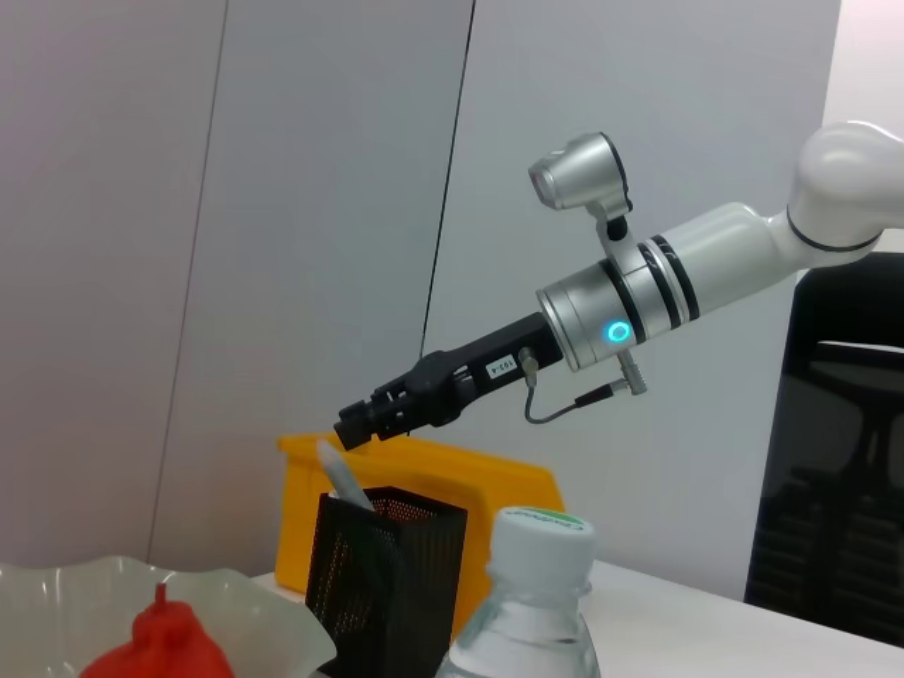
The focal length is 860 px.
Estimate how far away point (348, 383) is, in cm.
88.4
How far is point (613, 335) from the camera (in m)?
0.525
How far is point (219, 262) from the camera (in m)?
0.691
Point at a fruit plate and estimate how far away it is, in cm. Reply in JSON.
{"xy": [64, 615], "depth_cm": 49.4}
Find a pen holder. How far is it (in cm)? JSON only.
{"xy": [384, 565], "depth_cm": 51.7}
